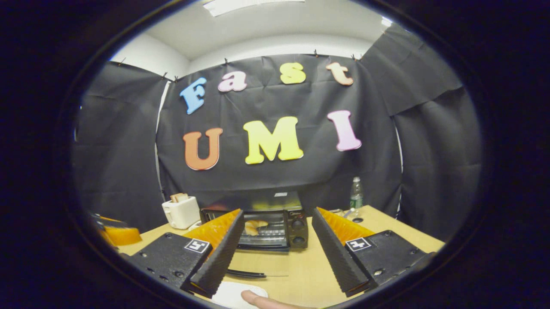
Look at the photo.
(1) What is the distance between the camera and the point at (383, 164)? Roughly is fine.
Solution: Around 75cm.
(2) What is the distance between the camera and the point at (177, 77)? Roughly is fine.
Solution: Around 91cm.
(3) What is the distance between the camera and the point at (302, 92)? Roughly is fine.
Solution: Around 87cm.
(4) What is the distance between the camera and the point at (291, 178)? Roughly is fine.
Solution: Around 82cm.
